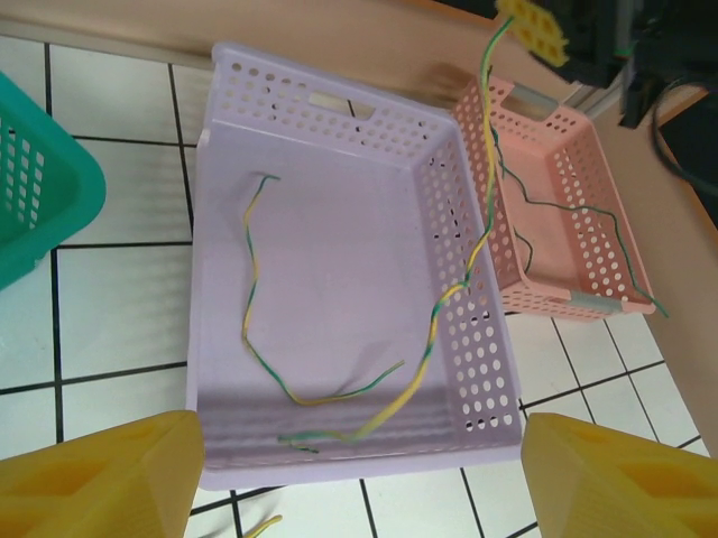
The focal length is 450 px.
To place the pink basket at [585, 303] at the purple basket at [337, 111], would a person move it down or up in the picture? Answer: up
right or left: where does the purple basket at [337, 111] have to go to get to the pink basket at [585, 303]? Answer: right
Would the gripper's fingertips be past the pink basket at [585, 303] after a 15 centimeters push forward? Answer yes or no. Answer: no
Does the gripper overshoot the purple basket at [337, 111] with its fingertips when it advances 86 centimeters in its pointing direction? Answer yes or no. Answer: yes
